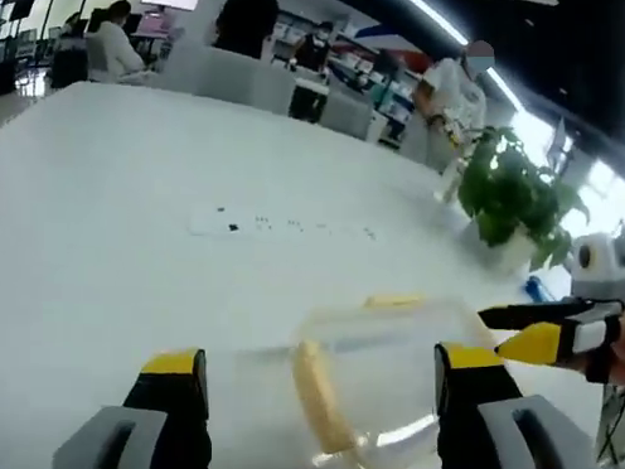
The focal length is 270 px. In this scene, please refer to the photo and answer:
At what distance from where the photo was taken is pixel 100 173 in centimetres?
25.8

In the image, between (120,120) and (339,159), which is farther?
(339,159)

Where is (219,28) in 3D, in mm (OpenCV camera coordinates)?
(-729, -1564, 1503)

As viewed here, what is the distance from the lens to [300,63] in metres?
3.426

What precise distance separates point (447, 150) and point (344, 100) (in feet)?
3.356

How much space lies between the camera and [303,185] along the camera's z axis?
1.457ft

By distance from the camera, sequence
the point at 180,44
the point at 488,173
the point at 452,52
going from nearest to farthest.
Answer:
the point at 488,173 < the point at 180,44 < the point at 452,52

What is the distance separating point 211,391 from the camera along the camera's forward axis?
0.486ft

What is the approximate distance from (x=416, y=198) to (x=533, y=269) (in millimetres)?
386

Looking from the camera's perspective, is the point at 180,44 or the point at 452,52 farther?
the point at 452,52

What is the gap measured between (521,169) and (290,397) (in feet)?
1.839

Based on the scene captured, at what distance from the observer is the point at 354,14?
3582 mm

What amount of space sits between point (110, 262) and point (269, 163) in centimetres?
33.3

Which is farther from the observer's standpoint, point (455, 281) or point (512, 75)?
point (512, 75)

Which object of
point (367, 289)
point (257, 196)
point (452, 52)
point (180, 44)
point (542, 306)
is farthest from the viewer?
point (452, 52)

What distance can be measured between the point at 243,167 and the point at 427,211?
0.447m

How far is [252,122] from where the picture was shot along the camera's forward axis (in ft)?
2.070

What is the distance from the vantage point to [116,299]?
164 mm

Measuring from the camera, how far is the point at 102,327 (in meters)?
0.141

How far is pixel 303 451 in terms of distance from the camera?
0.443 feet

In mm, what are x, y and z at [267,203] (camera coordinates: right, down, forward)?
(-60, -41, 356)

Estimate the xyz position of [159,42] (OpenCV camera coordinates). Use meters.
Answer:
(-1.486, -1.805, 1.732)

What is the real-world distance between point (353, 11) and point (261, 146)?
4.960 metres
